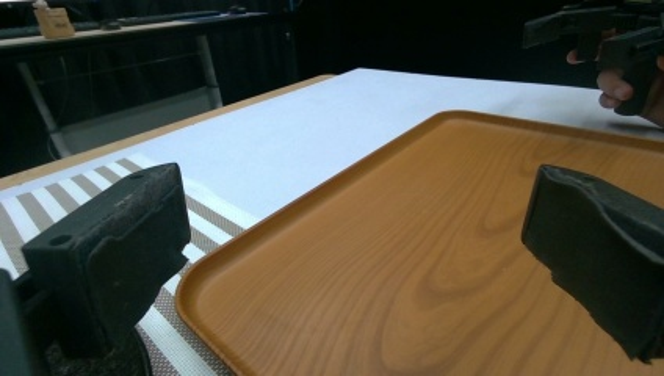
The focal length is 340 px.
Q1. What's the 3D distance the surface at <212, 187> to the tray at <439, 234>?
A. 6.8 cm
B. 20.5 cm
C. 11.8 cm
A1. B

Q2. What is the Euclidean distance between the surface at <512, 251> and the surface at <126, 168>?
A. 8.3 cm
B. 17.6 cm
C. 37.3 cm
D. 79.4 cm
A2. C

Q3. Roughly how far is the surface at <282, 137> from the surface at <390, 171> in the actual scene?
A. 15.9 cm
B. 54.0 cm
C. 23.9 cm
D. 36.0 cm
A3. A

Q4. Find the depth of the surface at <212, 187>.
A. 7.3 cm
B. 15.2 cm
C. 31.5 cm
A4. C

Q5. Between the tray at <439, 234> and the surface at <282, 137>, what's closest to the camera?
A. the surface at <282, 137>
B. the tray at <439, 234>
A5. B

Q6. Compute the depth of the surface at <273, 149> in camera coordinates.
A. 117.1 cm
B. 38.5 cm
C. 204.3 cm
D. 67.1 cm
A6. B

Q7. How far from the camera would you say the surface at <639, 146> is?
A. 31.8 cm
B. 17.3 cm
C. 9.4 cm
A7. A

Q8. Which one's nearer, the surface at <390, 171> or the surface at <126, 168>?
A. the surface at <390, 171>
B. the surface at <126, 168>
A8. A

